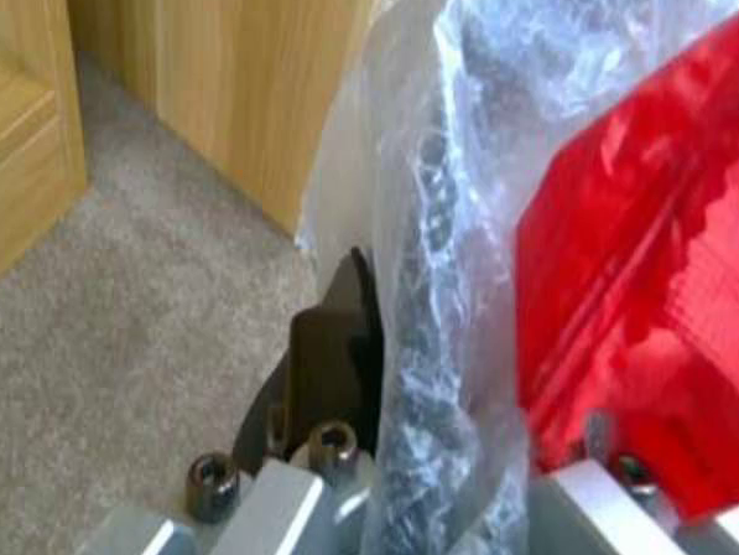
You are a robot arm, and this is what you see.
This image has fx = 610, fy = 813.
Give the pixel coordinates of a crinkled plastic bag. column 471, row 226
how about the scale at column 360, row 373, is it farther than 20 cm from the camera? Not in this picture.
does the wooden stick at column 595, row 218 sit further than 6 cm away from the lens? Wooden stick not visible.
